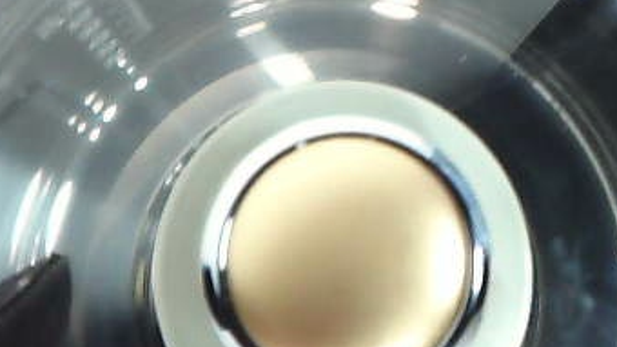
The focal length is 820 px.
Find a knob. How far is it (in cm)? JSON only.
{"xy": [345, 258], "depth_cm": 14.1}
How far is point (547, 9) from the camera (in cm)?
23.7
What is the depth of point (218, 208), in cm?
14.5
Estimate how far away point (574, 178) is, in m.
0.244
